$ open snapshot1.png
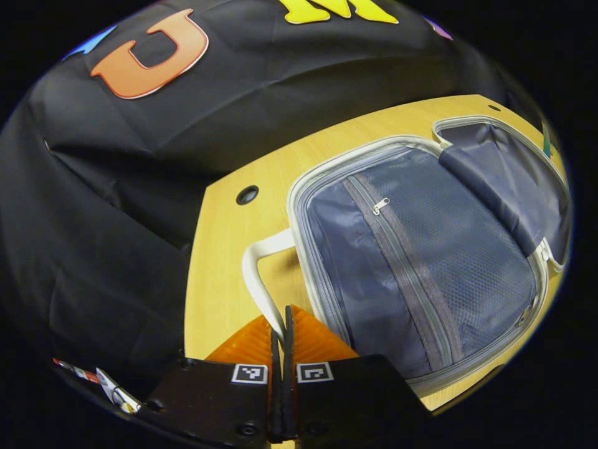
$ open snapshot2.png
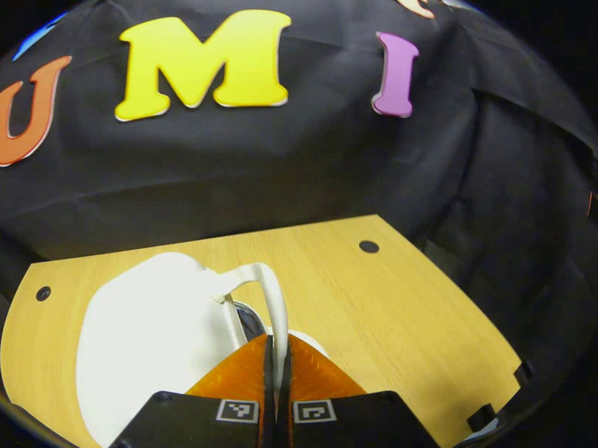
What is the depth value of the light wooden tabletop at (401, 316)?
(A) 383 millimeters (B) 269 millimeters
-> A
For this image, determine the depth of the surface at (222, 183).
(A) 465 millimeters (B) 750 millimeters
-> A
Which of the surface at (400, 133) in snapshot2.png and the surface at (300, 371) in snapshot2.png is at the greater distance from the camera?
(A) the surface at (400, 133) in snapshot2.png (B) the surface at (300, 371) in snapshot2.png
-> A
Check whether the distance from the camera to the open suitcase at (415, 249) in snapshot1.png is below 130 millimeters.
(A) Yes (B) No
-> B
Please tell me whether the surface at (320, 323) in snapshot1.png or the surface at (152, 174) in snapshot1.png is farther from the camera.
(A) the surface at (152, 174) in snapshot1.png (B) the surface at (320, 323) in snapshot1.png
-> A
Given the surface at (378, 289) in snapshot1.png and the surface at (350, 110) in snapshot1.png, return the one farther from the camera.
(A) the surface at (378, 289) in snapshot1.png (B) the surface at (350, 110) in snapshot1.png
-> B
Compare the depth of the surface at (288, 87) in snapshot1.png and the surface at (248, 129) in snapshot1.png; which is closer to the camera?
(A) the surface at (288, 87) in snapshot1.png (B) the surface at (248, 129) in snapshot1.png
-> A
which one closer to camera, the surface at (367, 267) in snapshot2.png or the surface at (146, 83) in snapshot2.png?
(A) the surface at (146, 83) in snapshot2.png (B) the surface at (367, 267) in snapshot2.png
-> A
